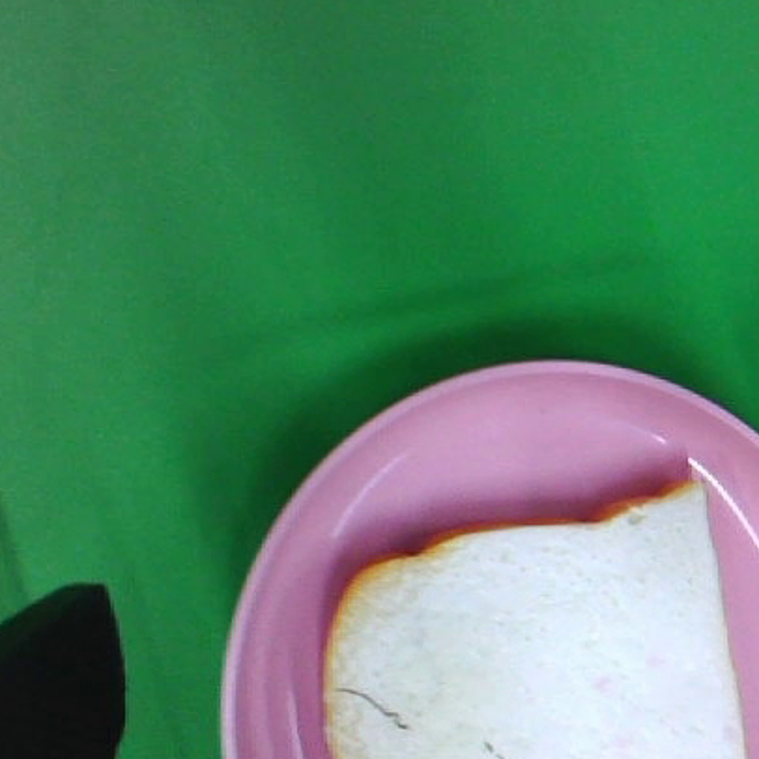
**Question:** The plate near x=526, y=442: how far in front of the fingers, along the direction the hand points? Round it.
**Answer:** 18 cm

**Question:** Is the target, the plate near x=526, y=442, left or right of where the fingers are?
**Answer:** Right

